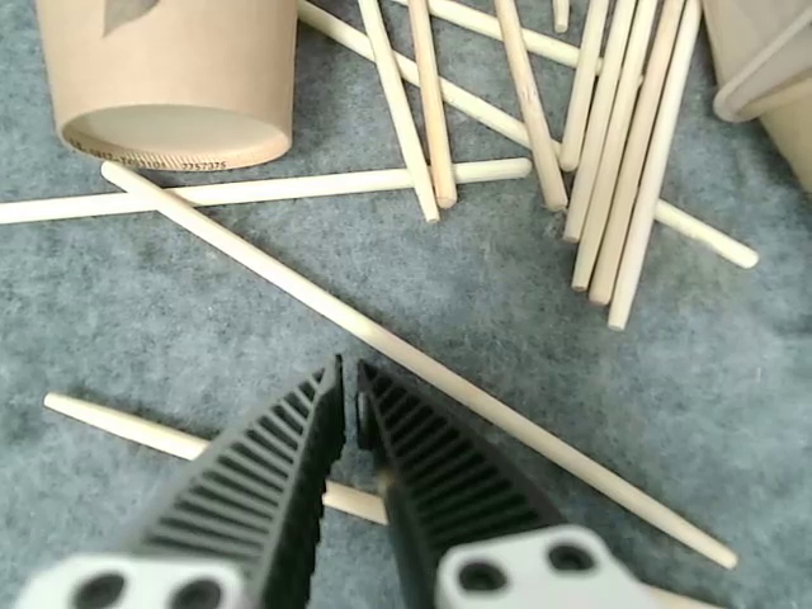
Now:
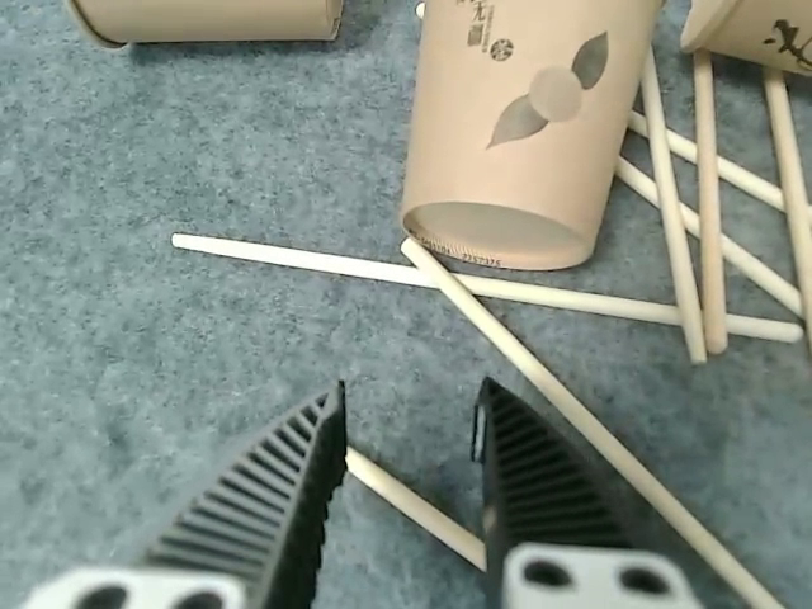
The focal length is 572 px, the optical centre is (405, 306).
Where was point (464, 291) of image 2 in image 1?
[186, 205]
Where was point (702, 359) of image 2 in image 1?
[434, 216]
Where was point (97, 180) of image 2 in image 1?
out of view
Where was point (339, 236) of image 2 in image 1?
[38, 176]
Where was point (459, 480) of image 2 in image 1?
[228, 401]
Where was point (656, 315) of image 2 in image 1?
[392, 182]
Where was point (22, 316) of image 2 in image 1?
out of view
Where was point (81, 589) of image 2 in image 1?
on the gripper
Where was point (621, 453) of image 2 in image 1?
[374, 330]
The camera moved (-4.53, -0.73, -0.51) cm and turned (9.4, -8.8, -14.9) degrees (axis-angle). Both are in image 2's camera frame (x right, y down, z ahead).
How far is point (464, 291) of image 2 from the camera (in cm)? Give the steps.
Same point in image 1: (186, 205)
Lens distortion: small
Without the rotation = (186, 205) rotated by (-9.4, 8.8, 14.9) degrees = (304, 263)
Shift in x = 304 - 464 = -160 px
Pixels from centre = 304 - 405 = -101 px
Depth = (focal length × move right - pixels from centre × move ahead) / shift = (572 × (-4.53) - (-101) × (-0.51)) / (-160) = (-2591.16 - 51.51) / (-160) = -2642.67 / (-160) = 16.5 cm
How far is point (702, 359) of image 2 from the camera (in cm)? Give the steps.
Same point in image 1: (434, 216)
Lens distortion: small
Without the rotation = (434, 216) rotated by (-9.4, 8.8, 14.9) degrees = (532, 331)
Shift in x = 532 - 702 = -170 px
Pixels from centre = 532 - 405 = 127 px
Depth = (focal length × move right - pixels from centre × move ahead) / shift = (572 × (-4.53) - 127 × (-0.51)) / (-170) = (-2591.16 - (-64.77)) / (-170) = -2526.39 / (-170) = 14.9 cm
